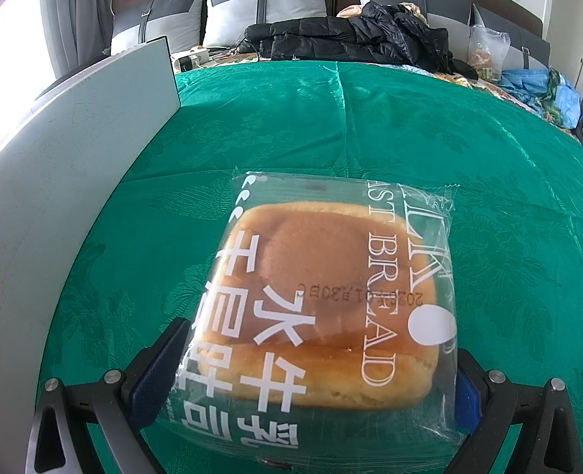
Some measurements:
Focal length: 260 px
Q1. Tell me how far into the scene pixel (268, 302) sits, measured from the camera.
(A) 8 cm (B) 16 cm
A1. A

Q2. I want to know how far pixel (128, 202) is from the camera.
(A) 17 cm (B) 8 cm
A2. A

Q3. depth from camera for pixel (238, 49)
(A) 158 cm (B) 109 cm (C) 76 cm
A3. C

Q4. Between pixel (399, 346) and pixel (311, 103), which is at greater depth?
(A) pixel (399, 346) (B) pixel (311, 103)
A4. B

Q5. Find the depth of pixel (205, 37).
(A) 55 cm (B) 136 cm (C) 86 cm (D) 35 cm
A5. C

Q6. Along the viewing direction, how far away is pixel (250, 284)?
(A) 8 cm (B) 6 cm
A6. A

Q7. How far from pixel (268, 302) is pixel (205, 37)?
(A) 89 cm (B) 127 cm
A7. B

